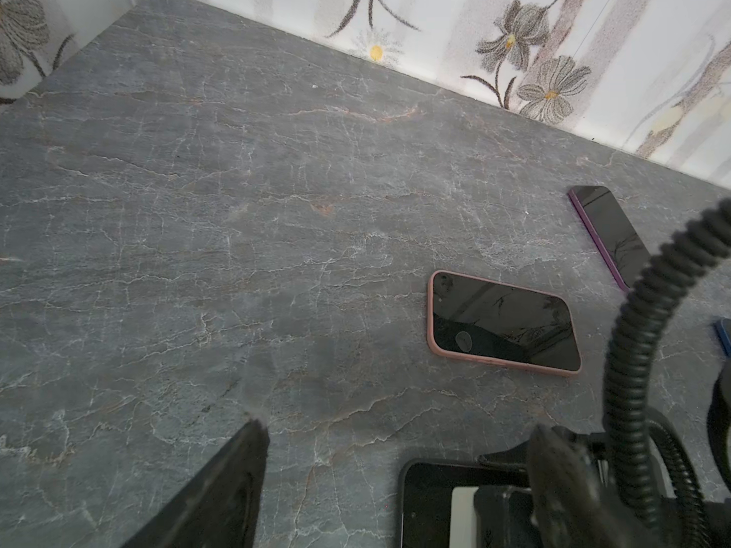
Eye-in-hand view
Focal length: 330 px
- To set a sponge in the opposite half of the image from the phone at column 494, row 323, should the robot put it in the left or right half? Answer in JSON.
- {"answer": "left"}
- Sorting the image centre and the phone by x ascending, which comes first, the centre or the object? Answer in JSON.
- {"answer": "the centre"}
